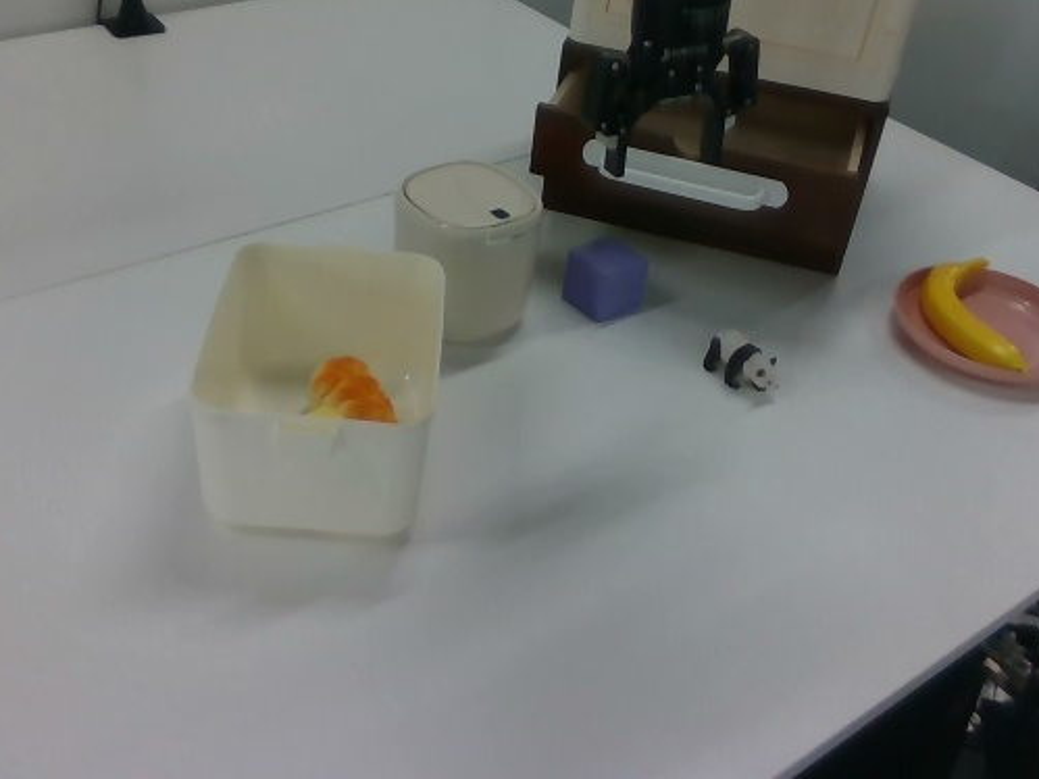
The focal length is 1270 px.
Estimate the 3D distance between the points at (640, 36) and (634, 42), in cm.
1.0
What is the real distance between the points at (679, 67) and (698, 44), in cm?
3.8
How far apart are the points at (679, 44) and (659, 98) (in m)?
0.057
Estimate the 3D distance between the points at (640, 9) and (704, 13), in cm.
4.9
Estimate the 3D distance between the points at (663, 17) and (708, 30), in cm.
3.6
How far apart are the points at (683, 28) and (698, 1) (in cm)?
2.2
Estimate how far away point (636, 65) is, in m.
0.967
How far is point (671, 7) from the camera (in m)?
0.933
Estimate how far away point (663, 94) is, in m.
0.989
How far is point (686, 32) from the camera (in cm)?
94.1
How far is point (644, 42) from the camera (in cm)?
96.0
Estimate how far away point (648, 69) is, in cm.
97.2
